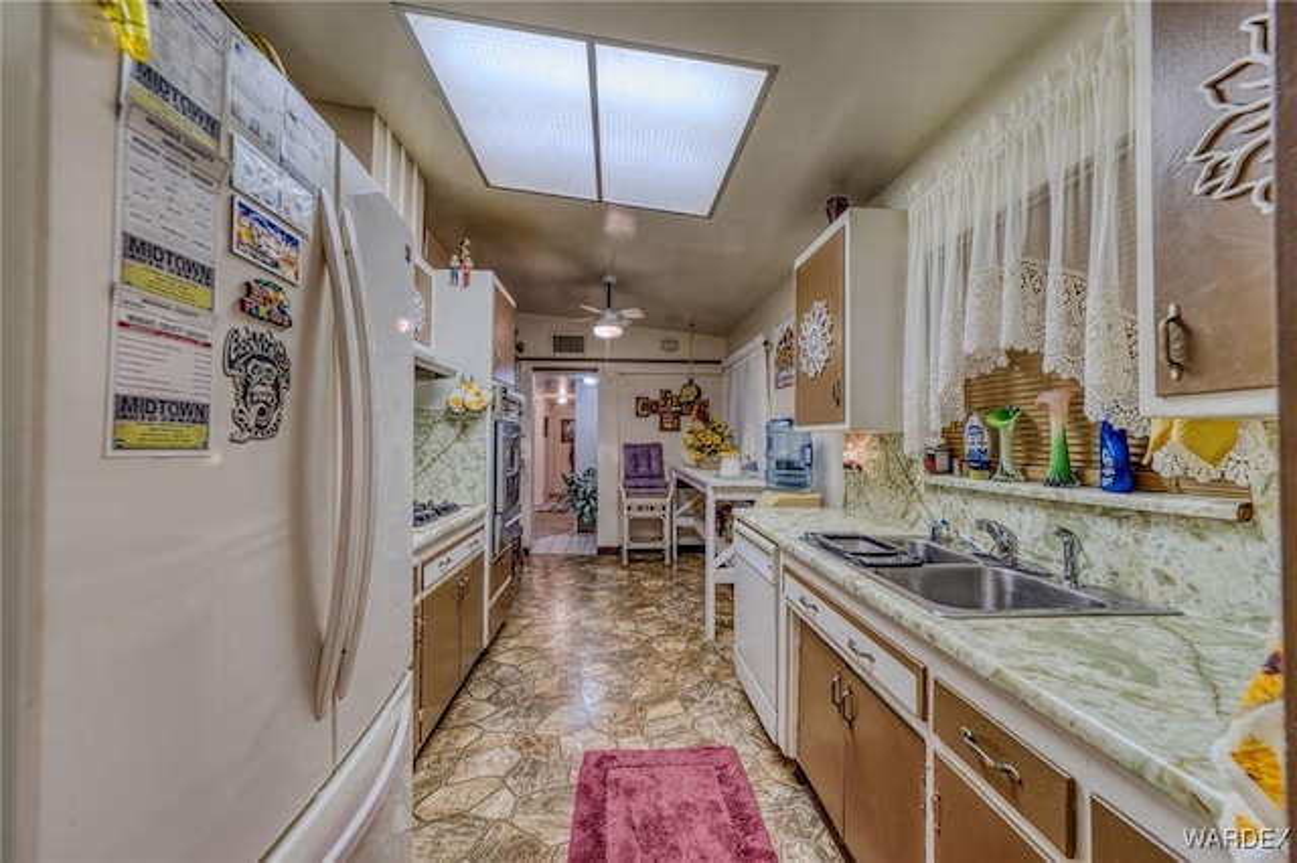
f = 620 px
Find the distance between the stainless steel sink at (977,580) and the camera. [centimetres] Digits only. 129
